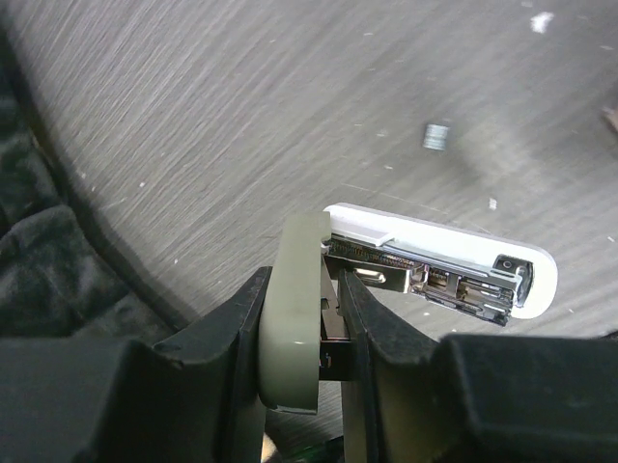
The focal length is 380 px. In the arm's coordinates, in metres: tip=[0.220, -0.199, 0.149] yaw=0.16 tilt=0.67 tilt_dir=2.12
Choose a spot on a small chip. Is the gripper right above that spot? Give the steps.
Small chip: pixel (435, 140)
Going straight down, the gripper lands at: (359, 209)
Offset right in the picture ≈ 0.048 m
Offset up in the picture ≈ 0.050 m
Picture right, in the arm's axes = (cos(yaw), sin(yaw)) = (cos(0.16), sin(0.16)) = (0.987, 0.159)
Picture up, in the arm's axes = (-sin(yaw), cos(yaw)) = (-0.159, 0.987)
Move = offset right × picture right + offset up × picture up = 0.048 × (0.987, 0.159) + 0.050 × (-0.159, 0.987) = (0.039, 0.057) m
New position = tip + move = (0.220, -0.199) + (0.039, 0.057) = (0.259, -0.142) m
Length of the move = √(0.039² + 0.057²) = 0.069 m
Lined up (within 0.02 m)? 0.069 ≥ 0.02, so no
